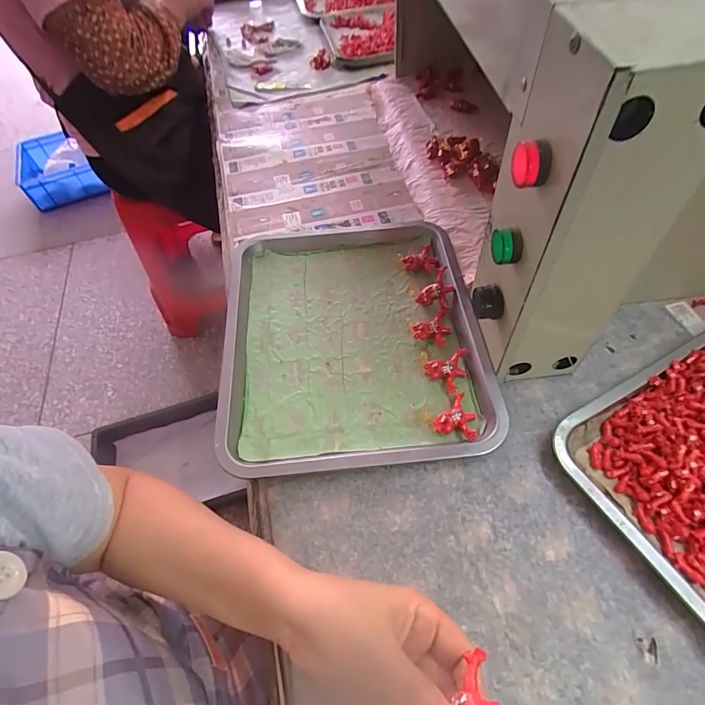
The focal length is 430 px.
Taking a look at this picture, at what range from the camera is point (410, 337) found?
0.459m

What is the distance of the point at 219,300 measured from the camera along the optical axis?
1403 mm

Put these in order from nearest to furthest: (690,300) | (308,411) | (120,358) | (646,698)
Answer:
(646,698)
(308,411)
(690,300)
(120,358)

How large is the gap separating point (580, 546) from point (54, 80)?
112.3 cm

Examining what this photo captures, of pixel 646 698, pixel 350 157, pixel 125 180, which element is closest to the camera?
pixel 646 698

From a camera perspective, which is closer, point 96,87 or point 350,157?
point 350,157

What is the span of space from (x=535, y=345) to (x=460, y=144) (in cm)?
37.5

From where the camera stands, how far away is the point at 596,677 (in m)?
0.291

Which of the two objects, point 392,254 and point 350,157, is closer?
point 392,254

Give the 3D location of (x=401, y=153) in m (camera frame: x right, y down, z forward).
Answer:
(0.075, -0.304, 0.657)

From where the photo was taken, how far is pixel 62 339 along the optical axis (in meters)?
1.464

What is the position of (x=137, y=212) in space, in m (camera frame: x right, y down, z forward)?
(-0.569, -0.372, 1.140)

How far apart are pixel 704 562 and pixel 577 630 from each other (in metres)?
0.107

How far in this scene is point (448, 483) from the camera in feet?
1.220

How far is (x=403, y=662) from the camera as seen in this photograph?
227 mm

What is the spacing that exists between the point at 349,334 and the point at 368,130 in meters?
0.422

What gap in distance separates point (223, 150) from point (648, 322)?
2.185 ft

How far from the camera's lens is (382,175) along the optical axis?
2.109 ft

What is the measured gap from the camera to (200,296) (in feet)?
4.681

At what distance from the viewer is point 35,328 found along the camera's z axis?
4.956 feet

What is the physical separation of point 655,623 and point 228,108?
932mm

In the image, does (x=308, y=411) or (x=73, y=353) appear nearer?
(x=308, y=411)

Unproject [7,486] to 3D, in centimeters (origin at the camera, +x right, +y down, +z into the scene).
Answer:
(-18.7, 7.3, 23.3)
